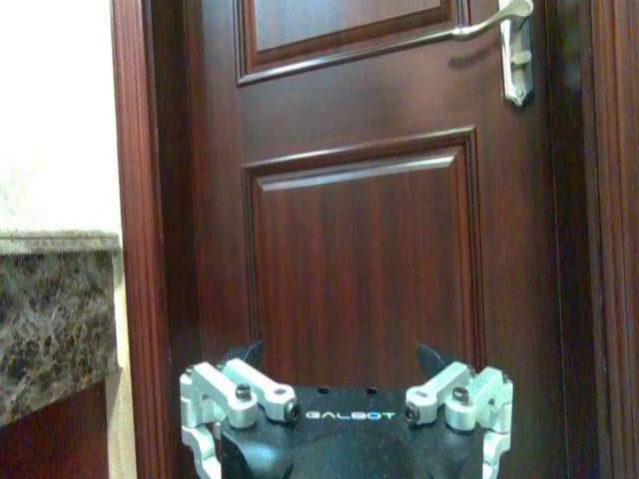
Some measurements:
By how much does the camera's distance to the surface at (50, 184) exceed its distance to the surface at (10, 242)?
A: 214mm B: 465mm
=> A
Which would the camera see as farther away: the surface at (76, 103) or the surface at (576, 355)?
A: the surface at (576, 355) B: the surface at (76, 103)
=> B
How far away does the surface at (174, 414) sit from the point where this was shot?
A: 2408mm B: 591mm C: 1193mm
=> B
